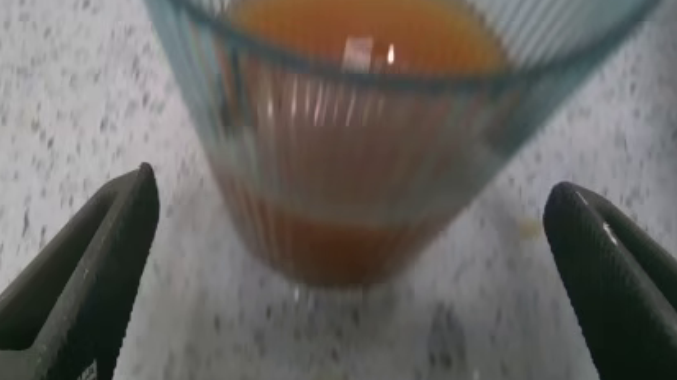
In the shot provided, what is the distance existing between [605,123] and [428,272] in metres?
0.092

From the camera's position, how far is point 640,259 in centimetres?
9.7

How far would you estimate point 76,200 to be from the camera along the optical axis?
0.167 meters

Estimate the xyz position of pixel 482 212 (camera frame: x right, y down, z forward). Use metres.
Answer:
(0.048, 0.008, 0.180)

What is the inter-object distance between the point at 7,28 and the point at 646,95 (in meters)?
0.244

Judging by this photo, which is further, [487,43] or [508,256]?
[508,256]

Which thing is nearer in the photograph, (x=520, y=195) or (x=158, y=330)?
(x=158, y=330)

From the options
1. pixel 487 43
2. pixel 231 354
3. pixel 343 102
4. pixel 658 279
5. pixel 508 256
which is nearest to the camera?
pixel 343 102

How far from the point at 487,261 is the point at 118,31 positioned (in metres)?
0.158

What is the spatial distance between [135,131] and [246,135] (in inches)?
4.43

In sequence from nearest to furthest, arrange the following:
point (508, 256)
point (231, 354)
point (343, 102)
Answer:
point (343, 102) → point (231, 354) → point (508, 256)

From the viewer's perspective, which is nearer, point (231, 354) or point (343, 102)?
point (343, 102)

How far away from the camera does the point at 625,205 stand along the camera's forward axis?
0.186 meters

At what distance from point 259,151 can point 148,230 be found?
4.4cm

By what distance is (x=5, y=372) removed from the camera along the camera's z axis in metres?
0.068

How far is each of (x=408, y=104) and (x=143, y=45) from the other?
0.162m

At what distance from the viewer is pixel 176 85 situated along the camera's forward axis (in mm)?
191

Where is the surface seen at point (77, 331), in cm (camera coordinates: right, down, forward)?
(-4.1, 2.2, 7.9)

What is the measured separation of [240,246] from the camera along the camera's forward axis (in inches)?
6.52

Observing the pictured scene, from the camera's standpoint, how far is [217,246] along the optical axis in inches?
6.49

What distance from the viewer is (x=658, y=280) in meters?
0.093

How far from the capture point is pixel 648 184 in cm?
19.1

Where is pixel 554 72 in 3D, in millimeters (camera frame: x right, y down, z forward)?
(26, -14, 68)
